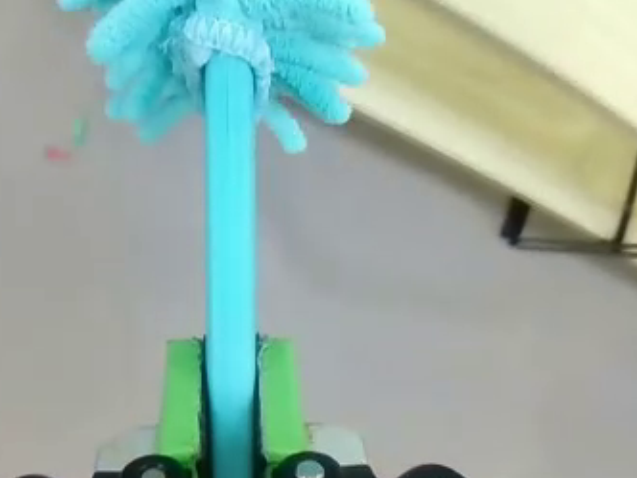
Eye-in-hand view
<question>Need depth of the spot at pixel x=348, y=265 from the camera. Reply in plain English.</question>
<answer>Looking through the camera, the spot at pixel x=348, y=265 is about 61.4 cm away.</answer>
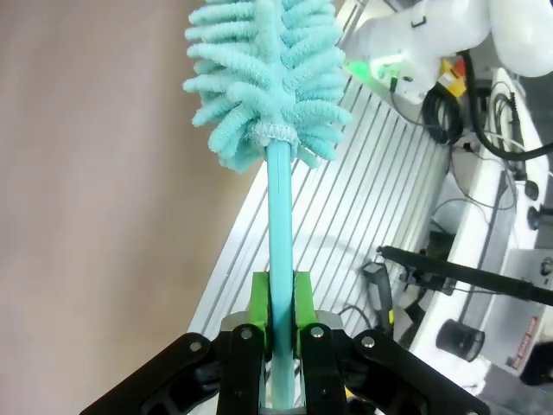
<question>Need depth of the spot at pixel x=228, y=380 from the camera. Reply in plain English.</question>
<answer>Looking through the camera, the spot at pixel x=228, y=380 is about 8.6 cm away.</answer>
